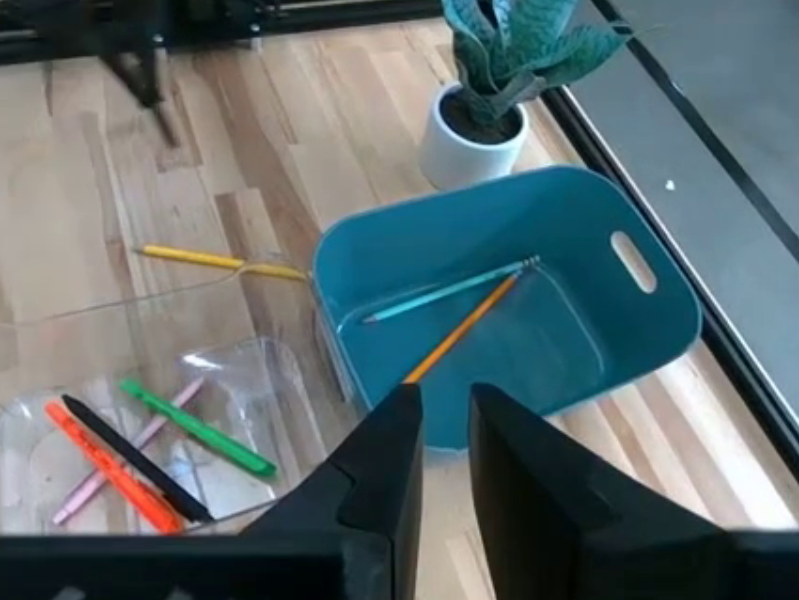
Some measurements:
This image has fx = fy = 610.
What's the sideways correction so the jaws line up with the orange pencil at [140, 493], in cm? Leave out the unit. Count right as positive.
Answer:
-19.7
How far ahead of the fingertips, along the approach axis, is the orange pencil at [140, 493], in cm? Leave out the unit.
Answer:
26.9
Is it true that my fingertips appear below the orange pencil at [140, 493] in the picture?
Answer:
no
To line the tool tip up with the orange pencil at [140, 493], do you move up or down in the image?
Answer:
down
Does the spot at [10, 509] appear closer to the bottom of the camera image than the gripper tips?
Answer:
yes
